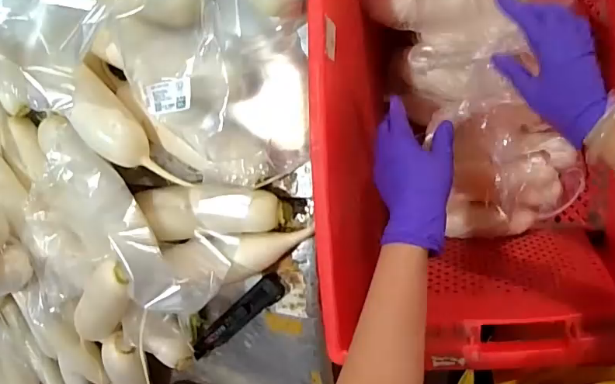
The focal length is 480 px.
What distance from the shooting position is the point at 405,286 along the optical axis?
426mm

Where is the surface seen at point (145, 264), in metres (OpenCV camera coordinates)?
(-0.157, 0.073, 0.441)

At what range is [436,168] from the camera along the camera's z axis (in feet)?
1.556

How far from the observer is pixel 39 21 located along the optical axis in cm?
46.3

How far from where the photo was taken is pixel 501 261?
24.54 inches

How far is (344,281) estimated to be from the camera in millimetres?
523

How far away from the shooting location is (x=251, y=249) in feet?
1.615

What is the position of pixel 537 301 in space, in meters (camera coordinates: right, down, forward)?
(0.261, 0.138, 0.506)

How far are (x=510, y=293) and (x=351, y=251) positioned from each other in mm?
200

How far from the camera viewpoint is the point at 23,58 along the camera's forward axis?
0.511 meters

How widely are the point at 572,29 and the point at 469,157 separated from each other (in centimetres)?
24.0

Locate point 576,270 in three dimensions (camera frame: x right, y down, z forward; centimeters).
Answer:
(35.0, 11.8, 56.2)

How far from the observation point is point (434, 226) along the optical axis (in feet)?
1.485

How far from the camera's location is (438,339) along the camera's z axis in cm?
48.6

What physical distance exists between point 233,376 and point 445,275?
1.034 feet
